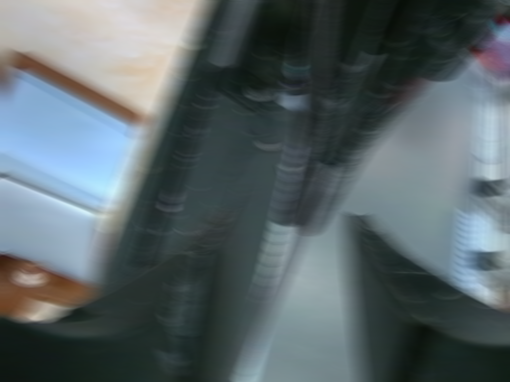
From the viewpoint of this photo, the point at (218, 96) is 0.454 metres away.
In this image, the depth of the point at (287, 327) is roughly 0.468 metres.
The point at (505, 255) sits 0.785 metres from the camera.
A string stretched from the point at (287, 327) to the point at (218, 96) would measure 0.229 metres.
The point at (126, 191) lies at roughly 0.389 metres from the camera.
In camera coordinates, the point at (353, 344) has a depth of 0.522 metres.
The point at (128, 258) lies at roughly 0.388 metres from the camera.
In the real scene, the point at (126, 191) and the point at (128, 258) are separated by 0.052 metres, point to point.
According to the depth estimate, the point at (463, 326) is 0.067 metres from the camera.
